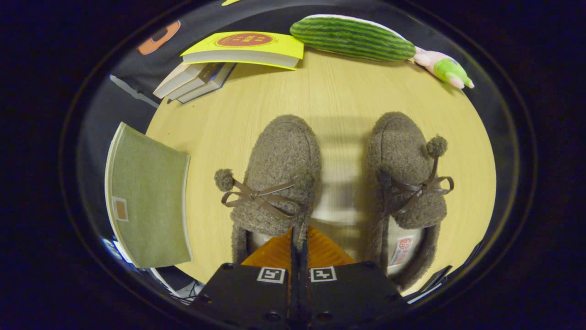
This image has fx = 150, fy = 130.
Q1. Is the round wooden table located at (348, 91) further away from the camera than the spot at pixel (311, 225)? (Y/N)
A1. Y

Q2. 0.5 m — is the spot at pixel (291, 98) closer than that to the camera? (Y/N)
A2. Y

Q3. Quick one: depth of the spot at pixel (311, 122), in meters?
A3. approximately 0.208 m

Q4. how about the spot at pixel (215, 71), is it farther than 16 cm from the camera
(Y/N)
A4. Y

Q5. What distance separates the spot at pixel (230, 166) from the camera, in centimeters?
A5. approximately 21.6 cm

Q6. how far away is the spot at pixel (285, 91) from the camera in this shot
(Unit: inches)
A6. approximately 9.4 in

